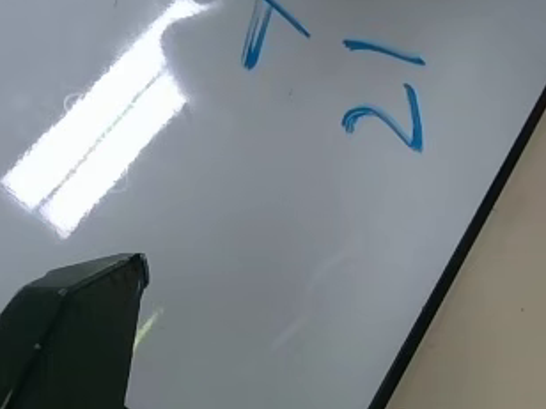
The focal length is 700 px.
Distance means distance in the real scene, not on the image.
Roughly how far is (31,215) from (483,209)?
14.0 centimetres

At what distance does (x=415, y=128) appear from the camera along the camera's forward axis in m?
0.23

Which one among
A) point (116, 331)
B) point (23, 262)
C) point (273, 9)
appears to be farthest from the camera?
point (273, 9)

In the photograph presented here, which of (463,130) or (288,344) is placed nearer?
(288,344)

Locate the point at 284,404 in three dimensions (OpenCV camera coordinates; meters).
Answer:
(0.003, 0.054, 0.187)

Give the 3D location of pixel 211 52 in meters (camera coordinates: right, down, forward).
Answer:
(-0.018, -0.044, 0.207)

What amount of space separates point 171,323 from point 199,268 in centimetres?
1.6

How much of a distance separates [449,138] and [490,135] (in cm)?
1.8

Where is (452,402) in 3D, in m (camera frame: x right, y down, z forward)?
(0.055, 0.061, 0.209)

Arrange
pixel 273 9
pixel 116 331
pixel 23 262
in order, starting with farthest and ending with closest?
pixel 273 9, pixel 23 262, pixel 116 331

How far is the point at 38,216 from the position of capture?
0.584 feet

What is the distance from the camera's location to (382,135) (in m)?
0.22

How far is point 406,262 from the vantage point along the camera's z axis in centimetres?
21.2

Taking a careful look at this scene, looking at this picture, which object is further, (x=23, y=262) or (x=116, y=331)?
(x=23, y=262)

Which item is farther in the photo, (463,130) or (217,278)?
(463,130)

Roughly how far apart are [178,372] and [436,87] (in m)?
0.13

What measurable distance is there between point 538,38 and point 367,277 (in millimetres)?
122

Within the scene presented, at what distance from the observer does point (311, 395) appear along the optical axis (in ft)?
0.63

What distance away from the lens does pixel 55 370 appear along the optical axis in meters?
0.07

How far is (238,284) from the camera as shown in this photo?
192mm

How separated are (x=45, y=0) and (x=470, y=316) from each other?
0.16 m

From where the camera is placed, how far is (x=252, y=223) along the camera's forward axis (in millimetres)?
198

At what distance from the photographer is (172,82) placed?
0.20 meters
